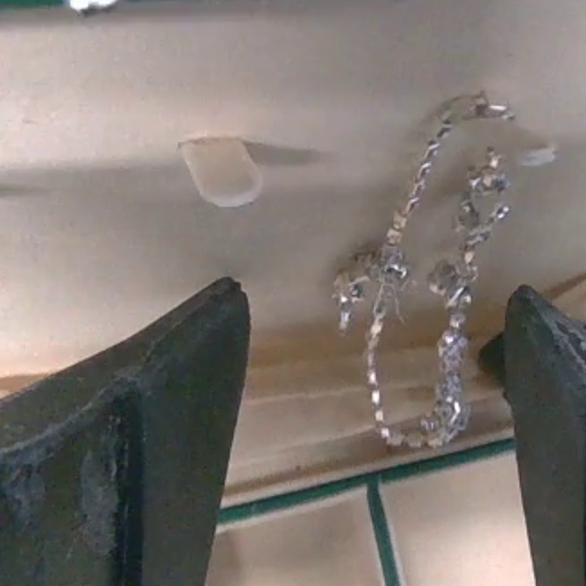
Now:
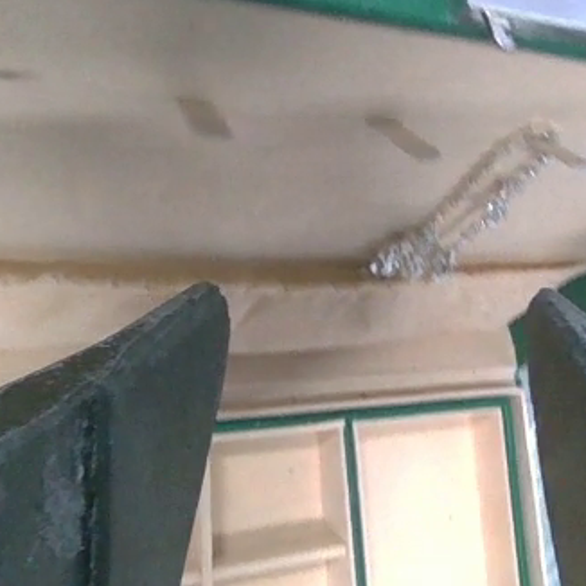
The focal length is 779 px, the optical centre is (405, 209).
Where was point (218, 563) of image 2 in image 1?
out of view
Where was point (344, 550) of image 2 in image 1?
out of view
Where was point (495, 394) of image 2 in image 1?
out of view
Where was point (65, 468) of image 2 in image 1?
on the gripper
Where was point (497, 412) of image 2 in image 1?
out of view
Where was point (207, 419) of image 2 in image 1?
on the gripper
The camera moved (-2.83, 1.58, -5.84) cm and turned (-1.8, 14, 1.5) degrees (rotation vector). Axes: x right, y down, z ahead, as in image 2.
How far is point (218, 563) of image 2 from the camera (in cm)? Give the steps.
Same point in image 1: out of view, so can't triangulate
Depth ≈ 24.5 cm
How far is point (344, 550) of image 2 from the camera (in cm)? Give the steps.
Same point in image 1: out of view, so can't triangulate
Depth ≈ 25.7 cm
